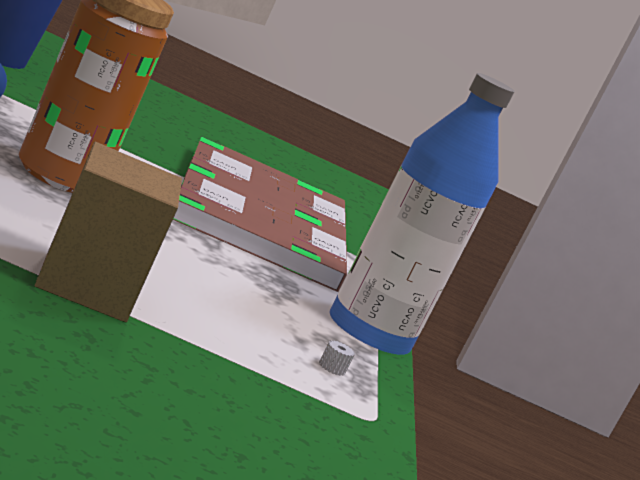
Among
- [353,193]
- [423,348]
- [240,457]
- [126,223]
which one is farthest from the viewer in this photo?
[423,348]

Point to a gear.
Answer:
(336,358)

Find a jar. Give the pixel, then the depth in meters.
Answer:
(94, 86), 0.998 meters

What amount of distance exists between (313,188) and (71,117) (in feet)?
1.088

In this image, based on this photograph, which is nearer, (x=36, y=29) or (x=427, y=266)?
(x=427, y=266)

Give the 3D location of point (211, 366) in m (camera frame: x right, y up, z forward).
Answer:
(-0.067, -0.078, 0.857)

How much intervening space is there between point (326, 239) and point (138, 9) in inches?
10.64

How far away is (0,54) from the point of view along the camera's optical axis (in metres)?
1.258

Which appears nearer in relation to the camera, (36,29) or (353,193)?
(36,29)

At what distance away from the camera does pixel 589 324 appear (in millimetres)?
3326

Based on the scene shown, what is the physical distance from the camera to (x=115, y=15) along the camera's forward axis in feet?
3.240

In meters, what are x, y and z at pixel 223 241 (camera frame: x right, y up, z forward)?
(-0.076, -0.001, 1.084)

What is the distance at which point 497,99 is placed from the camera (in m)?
0.980

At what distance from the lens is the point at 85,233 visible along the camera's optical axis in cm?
83.8

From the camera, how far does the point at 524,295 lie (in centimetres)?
331.3

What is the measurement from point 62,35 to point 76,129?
12.576ft

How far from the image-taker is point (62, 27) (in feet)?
15.855

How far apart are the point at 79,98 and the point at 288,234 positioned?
21.3 cm

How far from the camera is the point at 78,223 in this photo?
0.835 metres
